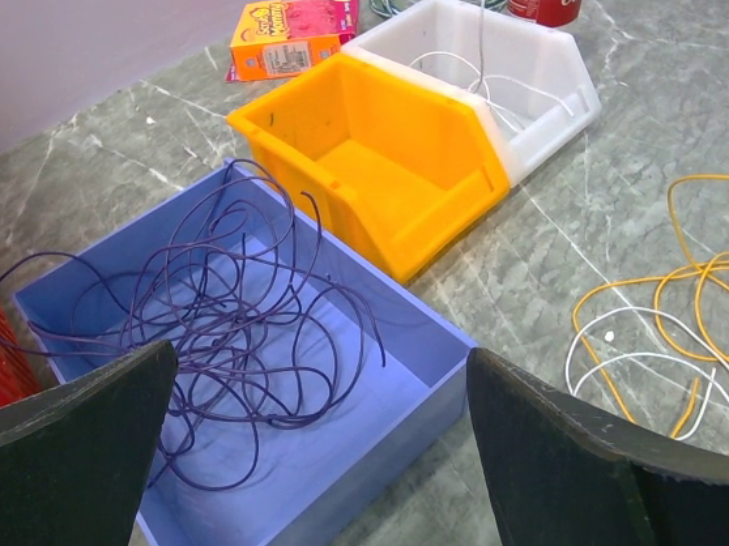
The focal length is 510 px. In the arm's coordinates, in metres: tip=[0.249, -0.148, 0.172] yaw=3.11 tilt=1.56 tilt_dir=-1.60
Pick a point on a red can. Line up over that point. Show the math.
Red can: pixel (550, 3)
Where the gripper would land: (357, 480)
Offset right in the image ≈ 0.176 m
Offset up in the image ≈ 0.401 m
Image right, in the arm's axes = (cos(yaw), sin(yaw)) = (cos(3.11), sin(3.11)) = (-1.000, 0.032)
Image up, in the arm's axes = (-sin(yaw), cos(yaw)) = (-0.032, -1.000)
Move = offset right × image right + offset up × image up = 0.176 × (-1.000, 0.032) + 0.401 × (-0.032, -1.000) = (-0.189, -0.395) m
New position = tip + move = (0.249, -0.148) + (-0.189, -0.395) = (0.060, -0.543) m
Distance to move = √((-0.189)² + (-0.395)²) = 0.438 m
Lined up before the move (within 0.02 m)? 0.438 ≥ 0.02, so no
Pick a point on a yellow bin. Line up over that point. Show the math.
Yellow bin: pixel (399, 166)
Where the gripper would land: (357, 480)
Offset right in the image ≈ 0.033 m
Offset up in the image ≈ 0.286 m
Image right, in the arm's axes = (cos(yaw), sin(yaw)) = (cos(3.11), sin(3.11)) = (-1.000, 0.032)
Image up, in the arm's axes = (-sin(yaw), cos(yaw)) = (-0.032, -1.000)
Move = offset right × image right + offset up × image up = 0.033 × (-1.000, 0.032) + 0.286 × (-0.032, -1.000) = (-0.042, -0.285) m
New position = tip + move = (0.249, -0.148) + (-0.042, -0.285) = (0.207, -0.433) m
Distance to move = √((-0.042)² + (-0.285)²) = 0.288 m
Lined up before the move (within 0.02 m)? 0.288 ≥ 0.02, so no
